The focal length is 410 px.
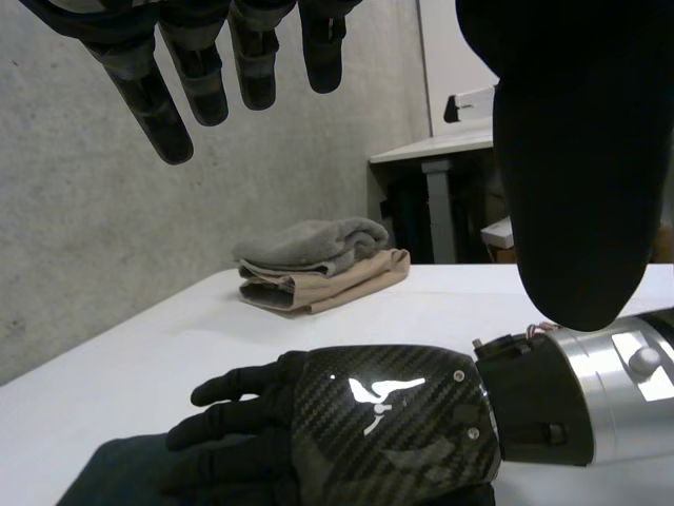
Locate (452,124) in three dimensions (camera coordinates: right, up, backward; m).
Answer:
(0.688, 0.794, -2.485)

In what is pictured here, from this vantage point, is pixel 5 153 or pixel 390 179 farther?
pixel 390 179

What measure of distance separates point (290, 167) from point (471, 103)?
4.741 feet

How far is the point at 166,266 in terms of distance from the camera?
2.802 ft

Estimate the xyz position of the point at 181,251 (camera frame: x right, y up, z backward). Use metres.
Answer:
(-0.338, 0.011, -0.891)

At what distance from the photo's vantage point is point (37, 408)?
50.7 centimetres

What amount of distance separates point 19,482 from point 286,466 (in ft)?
1.142

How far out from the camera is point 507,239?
175.4 cm

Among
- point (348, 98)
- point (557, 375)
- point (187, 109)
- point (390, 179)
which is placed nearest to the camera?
point (557, 375)

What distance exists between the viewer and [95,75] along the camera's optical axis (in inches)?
28.50

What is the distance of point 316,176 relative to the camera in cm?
140.2

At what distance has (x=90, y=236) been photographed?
71.2cm

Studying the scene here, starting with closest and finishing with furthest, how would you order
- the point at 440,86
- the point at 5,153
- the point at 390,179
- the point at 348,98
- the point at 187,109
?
the point at 5,153 < the point at 187,109 < the point at 348,98 < the point at 390,179 < the point at 440,86

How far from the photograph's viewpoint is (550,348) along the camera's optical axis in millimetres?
214

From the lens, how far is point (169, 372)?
0.536 m

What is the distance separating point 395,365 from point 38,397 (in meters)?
0.541

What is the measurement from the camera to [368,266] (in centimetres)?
68.0

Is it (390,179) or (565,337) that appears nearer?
(565,337)

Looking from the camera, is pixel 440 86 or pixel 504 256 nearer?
pixel 504 256

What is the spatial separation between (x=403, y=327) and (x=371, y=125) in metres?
1.456

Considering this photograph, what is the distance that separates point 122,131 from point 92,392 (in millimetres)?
486

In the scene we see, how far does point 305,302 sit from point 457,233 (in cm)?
133.7

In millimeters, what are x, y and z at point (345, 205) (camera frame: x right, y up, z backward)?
(30, 198, -1594)
